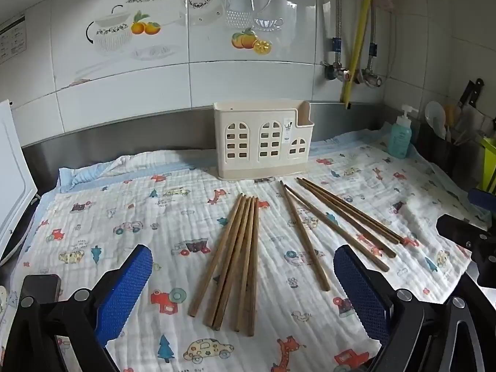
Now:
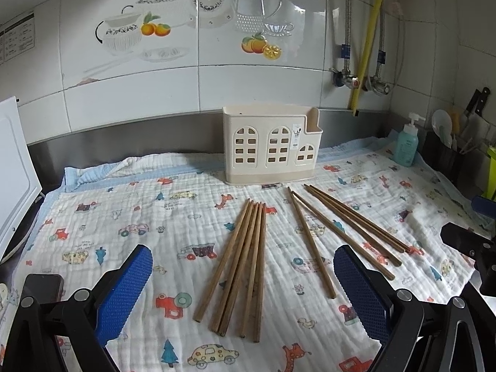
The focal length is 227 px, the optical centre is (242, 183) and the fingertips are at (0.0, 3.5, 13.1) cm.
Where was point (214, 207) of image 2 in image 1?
[207, 203]
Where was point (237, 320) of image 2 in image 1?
[232, 314]
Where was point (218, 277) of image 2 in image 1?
[211, 271]
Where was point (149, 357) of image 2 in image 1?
[146, 353]
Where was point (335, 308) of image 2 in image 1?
[329, 300]
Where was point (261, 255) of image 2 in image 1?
[254, 249]
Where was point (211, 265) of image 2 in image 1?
[205, 260]
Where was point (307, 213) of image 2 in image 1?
[300, 206]
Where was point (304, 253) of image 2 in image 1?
[297, 246]
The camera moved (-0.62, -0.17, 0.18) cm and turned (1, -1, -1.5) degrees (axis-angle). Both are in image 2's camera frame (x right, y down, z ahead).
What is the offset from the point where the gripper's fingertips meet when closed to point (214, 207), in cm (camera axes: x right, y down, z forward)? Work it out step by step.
In image 1: (207, 203)
Lens distortion: small
Without the rotation = (207, 203) rotated by (-1, 1, 1.5) degrees = (210, 206)
Parallax in x = 210 - 214 = -4 px, too small to triangulate
Estimated depth ≈ 38.3 cm
Right of the camera ≈ -4.9 cm
Down from the camera ≈ 4.1 cm
Offset = (right, down, depth) - fingertips = (-4.9, 4.1, 38.3) - (0.0, 3.5, 13.1) = (-4.9, 0.6, 25.2) cm
If I closed now, would that point be between the fingertips? no
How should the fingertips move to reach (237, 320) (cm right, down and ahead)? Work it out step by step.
In image 1: (232, 314)
Lens distortion: too large to triangulate
Estimated depth ≈ 21.7 cm
Right of the camera ≈ -0.6 cm
Down from the camera ≈ 15.0 cm
Offset = (right, down, depth) - fingertips = (-0.6, 15.0, 21.7) - (0.0, 3.5, 13.1) = (-0.6, 11.5, 8.6) cm
If I closed now, would that point be between the fingertips? no
